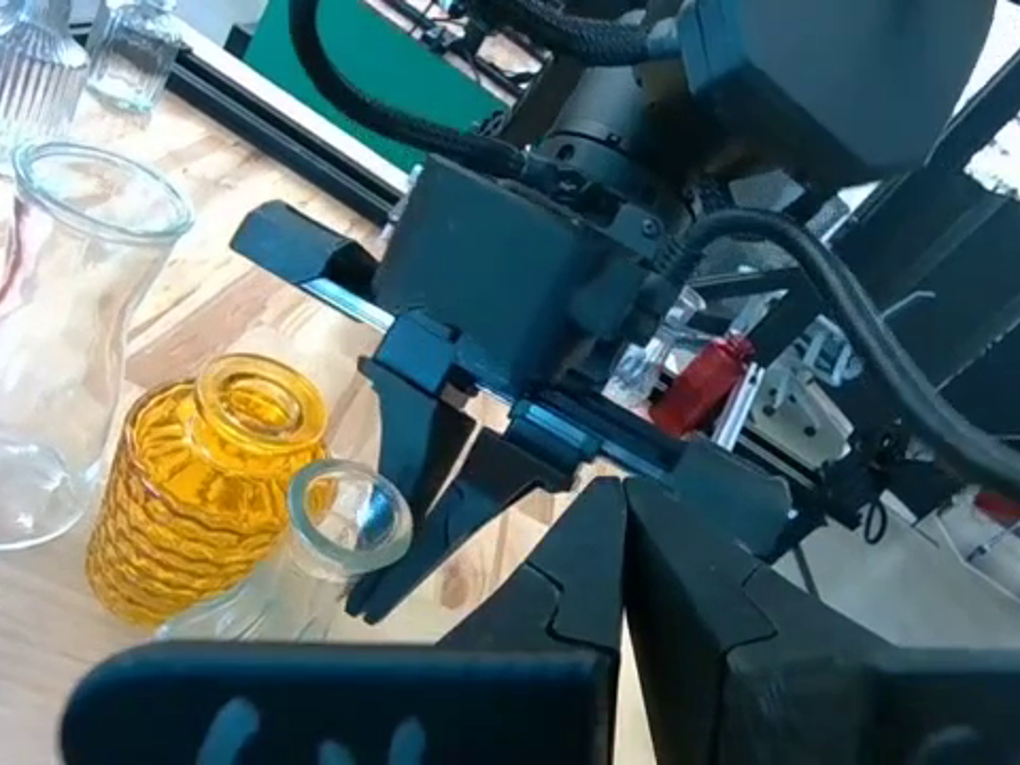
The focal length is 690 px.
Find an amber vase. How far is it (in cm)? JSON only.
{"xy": [224, 434], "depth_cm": 22.4}
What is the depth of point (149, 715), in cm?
3.5
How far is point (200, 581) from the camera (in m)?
0.245
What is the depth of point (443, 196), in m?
0.148
